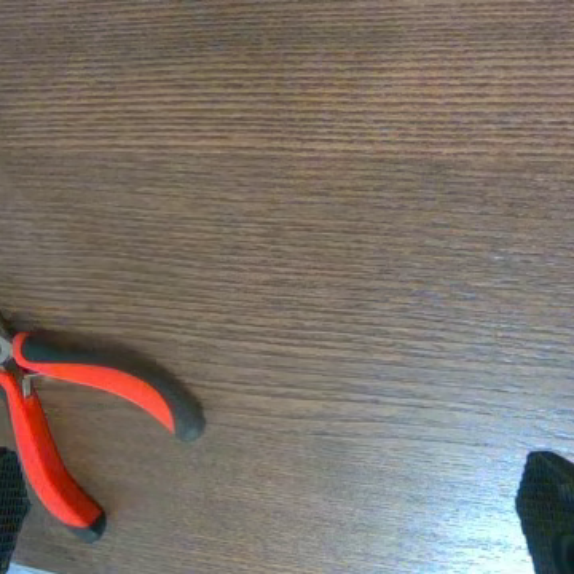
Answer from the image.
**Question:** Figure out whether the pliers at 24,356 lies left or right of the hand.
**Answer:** Left.

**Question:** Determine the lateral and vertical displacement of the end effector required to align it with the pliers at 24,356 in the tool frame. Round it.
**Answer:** Left 10 cm; down 4 cm.

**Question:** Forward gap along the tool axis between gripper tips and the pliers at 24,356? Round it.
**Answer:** 10 cm.

